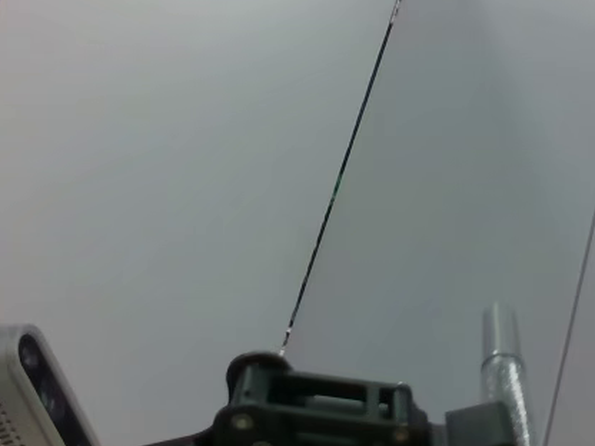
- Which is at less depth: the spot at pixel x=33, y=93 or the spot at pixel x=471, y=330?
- the spot at pixel x=471, y=330
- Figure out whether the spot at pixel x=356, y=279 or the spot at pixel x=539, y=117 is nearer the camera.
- the spot at pixel x=539, y=117
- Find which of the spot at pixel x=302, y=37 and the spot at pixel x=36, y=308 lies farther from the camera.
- the spot at pixel x=302, y=37
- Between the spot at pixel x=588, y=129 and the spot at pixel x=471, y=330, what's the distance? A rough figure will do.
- roughly 19 cm
